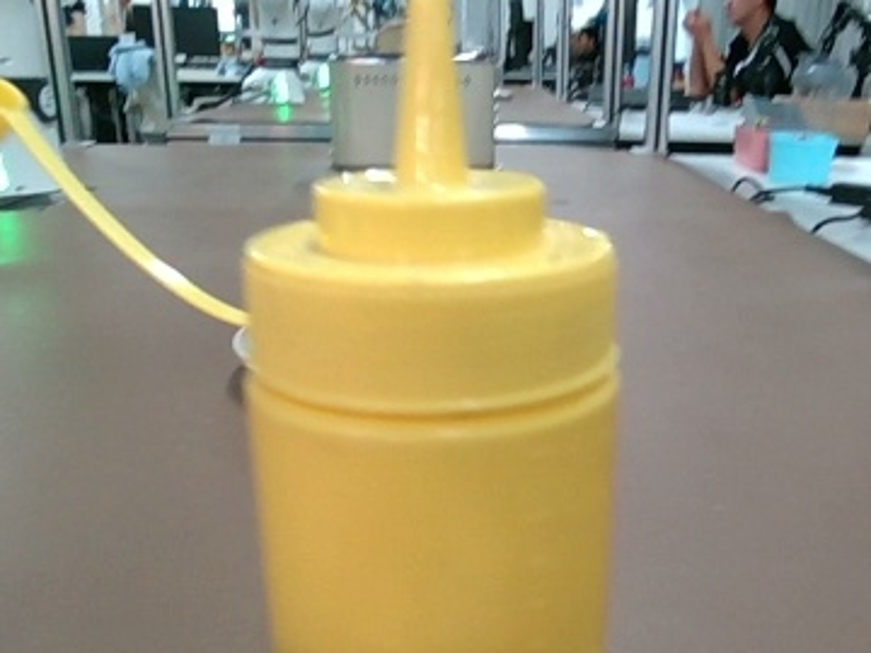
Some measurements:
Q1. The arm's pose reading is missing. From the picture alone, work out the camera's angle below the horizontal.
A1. ~16 deg

